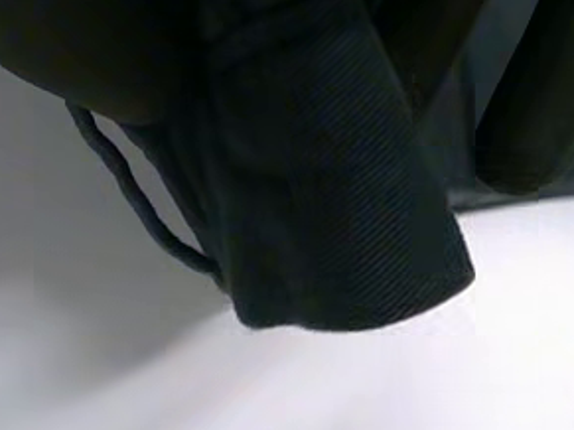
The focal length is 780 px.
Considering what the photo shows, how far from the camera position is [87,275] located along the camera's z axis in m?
0.213

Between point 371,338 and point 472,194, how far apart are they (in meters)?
0.077

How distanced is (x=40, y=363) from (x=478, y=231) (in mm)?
186

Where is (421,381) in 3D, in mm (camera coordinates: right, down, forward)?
(48, 59, 283)

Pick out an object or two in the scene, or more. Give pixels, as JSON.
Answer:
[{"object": "cloth", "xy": [334, 198]}]

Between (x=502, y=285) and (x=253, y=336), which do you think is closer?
(x=253, y=336)

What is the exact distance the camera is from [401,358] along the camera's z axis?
0.279 m

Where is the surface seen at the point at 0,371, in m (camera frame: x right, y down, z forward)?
(-0.071, 0.039, 0.195)

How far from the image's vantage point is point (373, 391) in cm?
26.9

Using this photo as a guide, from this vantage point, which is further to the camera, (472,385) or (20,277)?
(472,385)

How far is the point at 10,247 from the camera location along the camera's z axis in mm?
201

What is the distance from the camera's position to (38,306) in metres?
0.203

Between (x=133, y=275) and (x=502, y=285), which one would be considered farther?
(x=502, y=285)

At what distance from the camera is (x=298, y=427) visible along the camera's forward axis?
0.247 metres

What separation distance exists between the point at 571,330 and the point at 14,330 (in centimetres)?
24.3

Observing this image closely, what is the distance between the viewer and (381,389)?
270 mm

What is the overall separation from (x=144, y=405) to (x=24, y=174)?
0.233 feet

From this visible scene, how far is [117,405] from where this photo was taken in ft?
0.694
